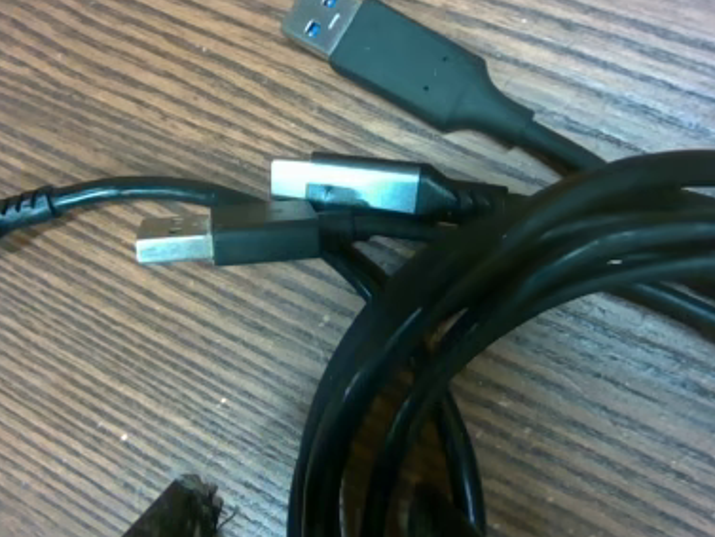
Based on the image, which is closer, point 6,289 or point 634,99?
point 634,99

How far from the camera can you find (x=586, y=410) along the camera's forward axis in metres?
0.110

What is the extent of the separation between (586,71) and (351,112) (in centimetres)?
4.2

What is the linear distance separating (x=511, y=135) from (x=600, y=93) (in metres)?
0.017

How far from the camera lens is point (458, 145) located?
0.116 m

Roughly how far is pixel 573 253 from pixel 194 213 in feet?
0.244

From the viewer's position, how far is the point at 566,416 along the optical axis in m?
0.111

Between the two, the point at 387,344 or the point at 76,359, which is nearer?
the point at 387,344

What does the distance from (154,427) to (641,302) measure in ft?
0.318

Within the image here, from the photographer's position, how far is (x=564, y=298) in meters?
0.096

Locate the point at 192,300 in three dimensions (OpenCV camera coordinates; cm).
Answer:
(-3.4, 0.7, 12.5)

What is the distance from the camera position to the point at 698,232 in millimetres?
88

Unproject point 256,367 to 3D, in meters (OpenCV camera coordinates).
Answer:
(-0.020, 0.020, 0.122)

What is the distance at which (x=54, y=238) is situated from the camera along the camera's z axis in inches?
5.19

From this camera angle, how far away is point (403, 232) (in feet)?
0.371

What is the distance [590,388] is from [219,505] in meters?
0.076

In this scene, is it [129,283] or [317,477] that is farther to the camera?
[129,283]

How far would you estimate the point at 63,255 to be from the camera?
13.1 centimetres

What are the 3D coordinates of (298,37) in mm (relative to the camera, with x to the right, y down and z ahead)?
(-12, -45, 120)

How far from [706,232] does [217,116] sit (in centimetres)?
8.9

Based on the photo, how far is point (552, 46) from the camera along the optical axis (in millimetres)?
113
